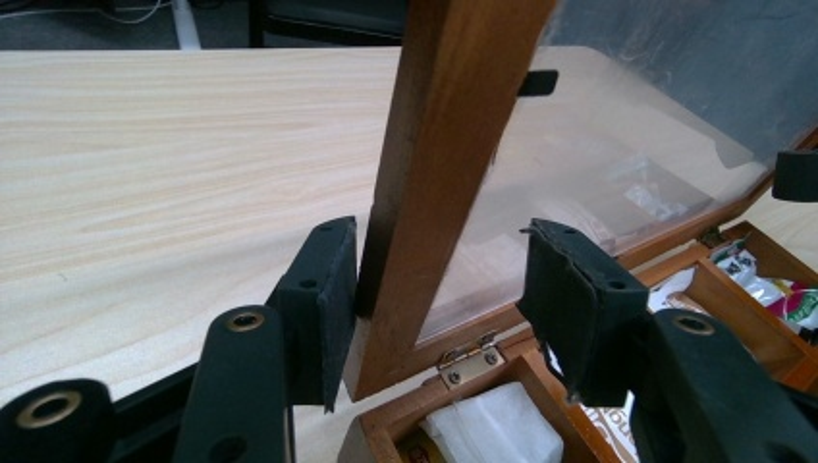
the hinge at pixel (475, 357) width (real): 1 cm
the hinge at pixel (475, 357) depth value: 14 cm
